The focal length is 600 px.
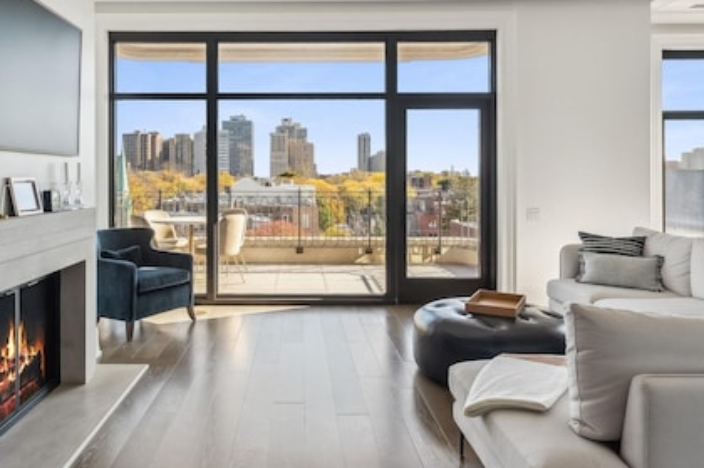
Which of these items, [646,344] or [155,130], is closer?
[646,344]

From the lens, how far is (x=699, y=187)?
6913mm

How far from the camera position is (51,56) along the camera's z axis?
3214mm

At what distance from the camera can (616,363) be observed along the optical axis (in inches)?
68.7

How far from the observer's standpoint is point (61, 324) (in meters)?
3.59

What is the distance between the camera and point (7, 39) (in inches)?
107

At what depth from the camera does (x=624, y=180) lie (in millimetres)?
6041

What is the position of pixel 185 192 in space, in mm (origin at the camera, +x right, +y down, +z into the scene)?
(-1708, -431, 6100)

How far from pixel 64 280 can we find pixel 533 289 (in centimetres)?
431

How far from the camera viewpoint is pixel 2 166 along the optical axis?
9.03 feet

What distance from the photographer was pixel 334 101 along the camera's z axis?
612cm

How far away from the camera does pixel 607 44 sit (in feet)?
19.5

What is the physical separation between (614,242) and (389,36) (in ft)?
9.59

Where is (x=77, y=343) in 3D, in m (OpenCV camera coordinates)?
(-1.65, 0.65, 3.58)

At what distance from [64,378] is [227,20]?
12.4 feet

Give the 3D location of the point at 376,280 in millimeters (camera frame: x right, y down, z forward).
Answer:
(249, 488, 6306)

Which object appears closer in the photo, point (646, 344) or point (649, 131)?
point (646, 344)

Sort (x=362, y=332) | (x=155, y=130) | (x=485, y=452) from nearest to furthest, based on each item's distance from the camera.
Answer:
(x=485, y=452) → (x=362, y=332) → (x=155, y=130)

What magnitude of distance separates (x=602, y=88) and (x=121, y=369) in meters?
5.05

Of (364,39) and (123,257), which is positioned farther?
(364,39)

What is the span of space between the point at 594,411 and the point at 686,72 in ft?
20.9

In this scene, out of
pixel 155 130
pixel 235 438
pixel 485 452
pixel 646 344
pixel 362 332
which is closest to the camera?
pixel 646 344

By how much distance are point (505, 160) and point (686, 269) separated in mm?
2013
